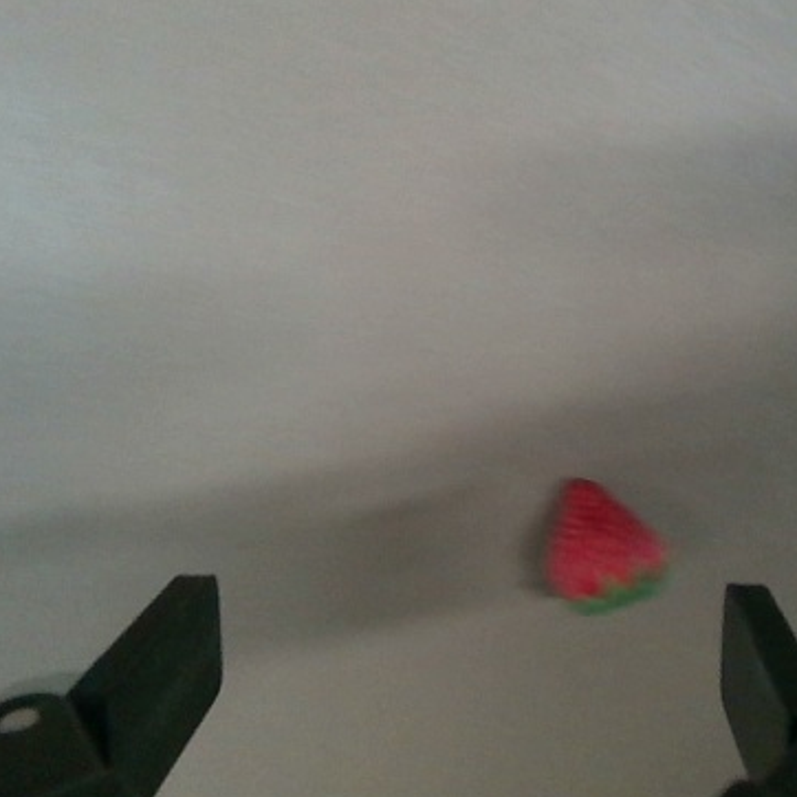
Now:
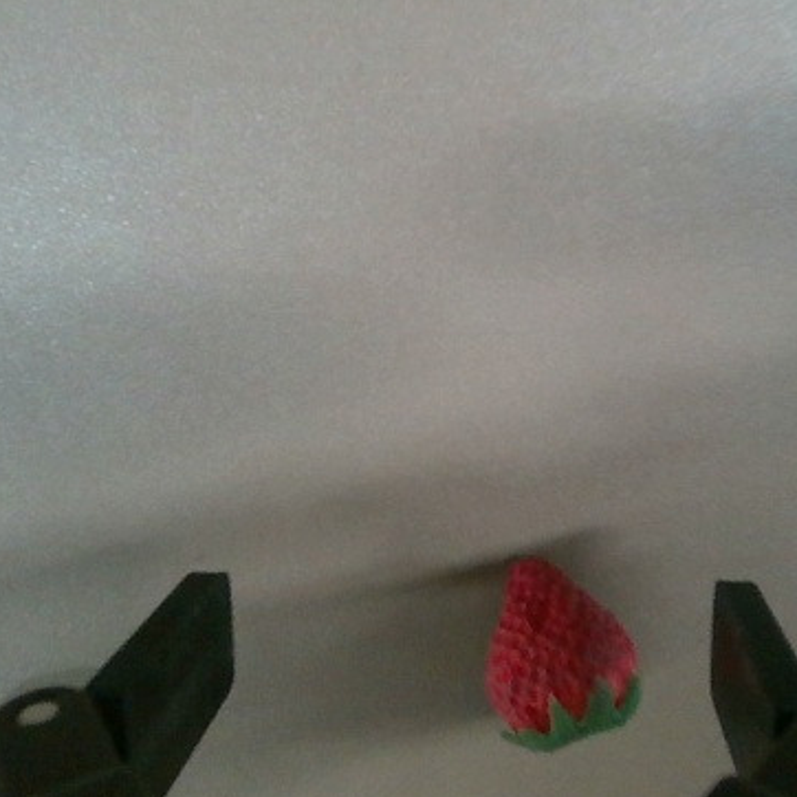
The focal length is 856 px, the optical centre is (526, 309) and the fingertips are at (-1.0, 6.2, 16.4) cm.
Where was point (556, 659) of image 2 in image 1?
[606, 548]
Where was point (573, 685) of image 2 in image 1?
[618, 567]
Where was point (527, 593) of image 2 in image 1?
[580, 501]
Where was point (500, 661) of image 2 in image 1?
[558, 548]
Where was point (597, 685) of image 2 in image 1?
[637, 568]
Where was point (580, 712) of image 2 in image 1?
[623, 586]
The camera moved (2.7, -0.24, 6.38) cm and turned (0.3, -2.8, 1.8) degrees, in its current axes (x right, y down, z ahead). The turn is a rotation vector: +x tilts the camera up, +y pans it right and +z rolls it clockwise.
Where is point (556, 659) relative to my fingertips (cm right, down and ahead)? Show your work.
Same point in image 1: (606, 548)
Lens distortion: small
With the camera's turn undone = (606, 548) rotated by (-0.3, 2.8, -1.8) degrees = (656, 551)
Disparity in y = 551 - 659 = -108 px
Pixels from centre = 551 - 309 = 242 px
Depth = (focal length * move down - pixels from centre * move ahead) / disparity = (856 * (-0.24) - 242 * 6.38) / (-108) = (-205.44 - 1543.96) / (-108) = -1749.4 / (-108) = 16.2 cm
Right of the camera = (x - centre x) * depth / focal length = (556 - 526) * 16.2 / 856 = 0.6 cm
Down from the camera = (y - centre y) * depth / focal length = (659 - 309) * 16.2 / 856 = 6.6 cm
Offset = (right, down, depth) - fingertips = (0.6, 6.6, 16.2) - (-1.0, 6.2, 16.4) = (1.6, 0.4, -0.2) cm
Between the fingers? yes
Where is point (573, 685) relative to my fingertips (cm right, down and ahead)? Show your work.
Same point in image 1: (618, 567)
Lens distortion: small
With the camera's turn undone = (618, 567) rotated by (-0.3, 2.8, -1.8) degrees = (669, 570)
Disparity in y = 570 - 685 = -115 px
Pixels from centre = 570 - 309 = 261 px
Depth = (focal length * move down - pixels from centre * move ahead) / disparity = (856 * (-0.24) - 261 * 6.38) / (-115) = (-205.44 - 1665.18) / (-115) = -1870.62 / (-115) = 16.3 cm
Right of the camera = (x - centre x) * depth / focal length = (573 - 526) * 16.3 / 856 = 0.9 cm
Down from the camera = (y - centre y) * depth / focal length = (685 - 309) * 16.3 / 856 = 7.2 cm
Offset = (right, down, depth) - fingertips = (0.9, 7.2, 16.3) - (-1.0, 6.2, 16.4) = (1.9, 1.0, -0.1) cm
Between the fingers? maybe
